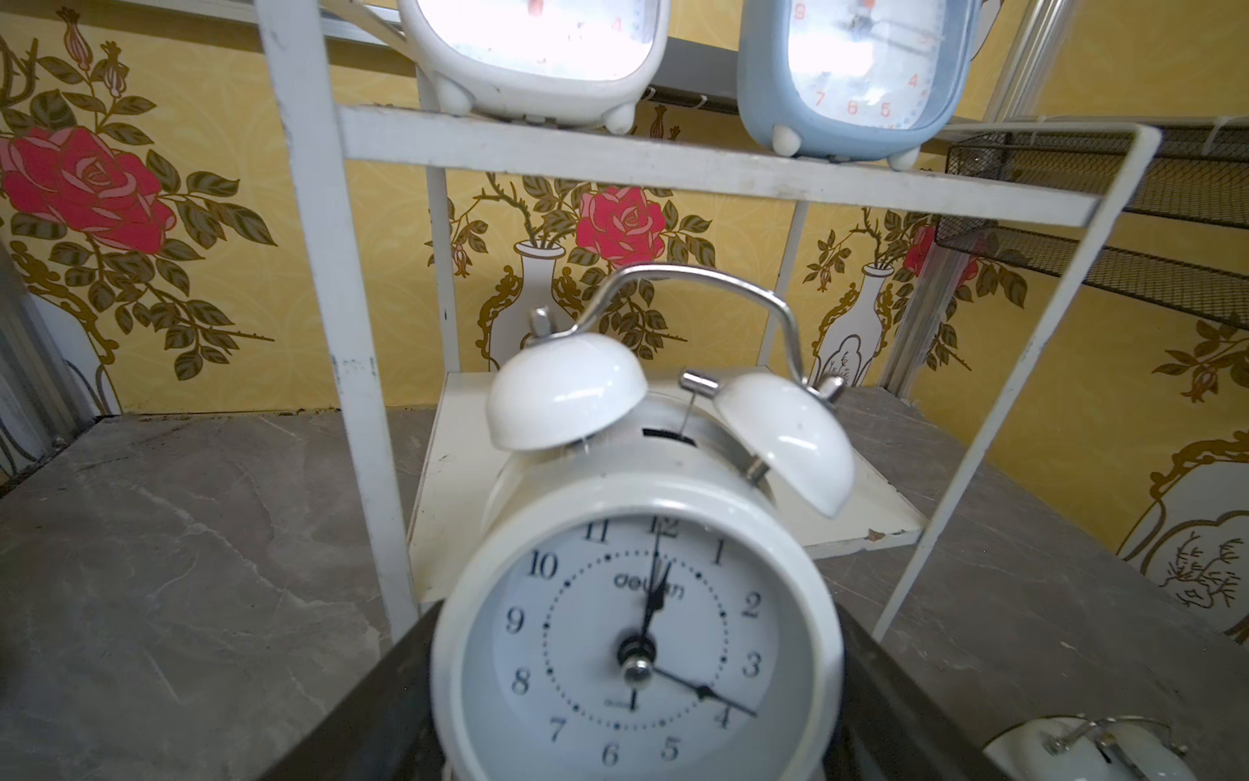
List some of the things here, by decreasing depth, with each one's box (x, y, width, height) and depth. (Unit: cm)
1. blue alarm clock: [738, 0, 244, 170], 17.9 cm
2. white square alarm clock: [399, 0, 271, 134], 14.9 cm
3. white metal rack: [256, 0, 903, 638], 10.4 cm

